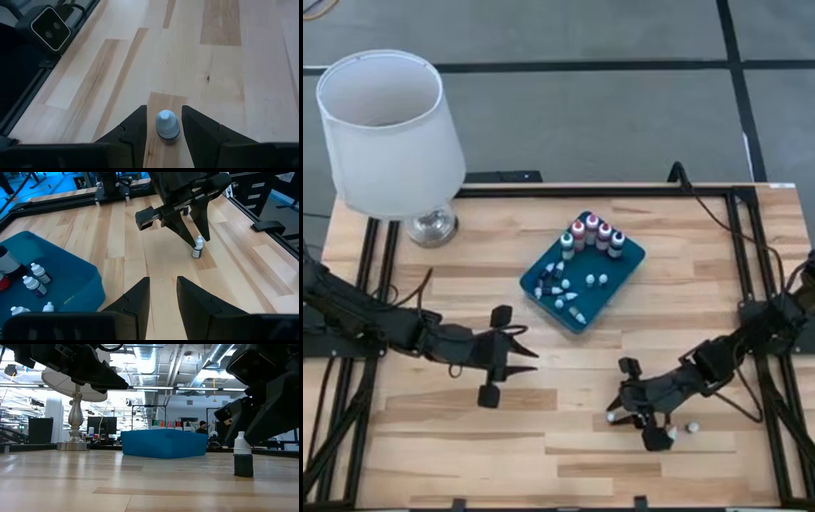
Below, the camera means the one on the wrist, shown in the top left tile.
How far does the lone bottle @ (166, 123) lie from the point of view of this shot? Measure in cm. about 9.9 cm
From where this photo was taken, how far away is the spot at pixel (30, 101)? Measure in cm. about 18.3 cm
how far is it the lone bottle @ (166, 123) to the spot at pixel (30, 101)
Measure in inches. about 7.0 in
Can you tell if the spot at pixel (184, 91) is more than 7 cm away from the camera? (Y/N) Y
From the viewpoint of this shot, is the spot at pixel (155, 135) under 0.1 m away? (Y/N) N
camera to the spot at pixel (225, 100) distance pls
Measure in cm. about 14.4 cm
